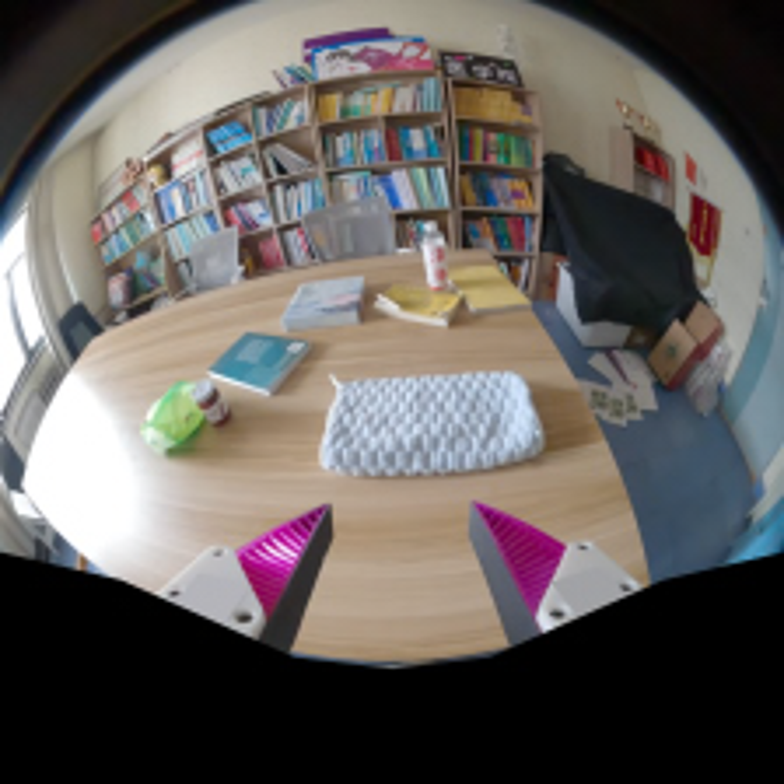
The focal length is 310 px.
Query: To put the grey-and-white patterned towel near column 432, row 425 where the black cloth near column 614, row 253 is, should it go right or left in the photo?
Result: right
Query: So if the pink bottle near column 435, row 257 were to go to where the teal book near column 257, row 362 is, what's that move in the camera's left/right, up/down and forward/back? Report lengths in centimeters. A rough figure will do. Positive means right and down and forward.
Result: -44, 29, -6
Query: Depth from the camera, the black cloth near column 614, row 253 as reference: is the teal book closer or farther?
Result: closer
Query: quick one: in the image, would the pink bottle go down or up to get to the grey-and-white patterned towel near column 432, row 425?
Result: down
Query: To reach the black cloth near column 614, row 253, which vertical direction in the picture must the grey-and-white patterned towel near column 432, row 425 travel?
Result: up
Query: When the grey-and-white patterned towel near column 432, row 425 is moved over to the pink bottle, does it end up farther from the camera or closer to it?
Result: farther
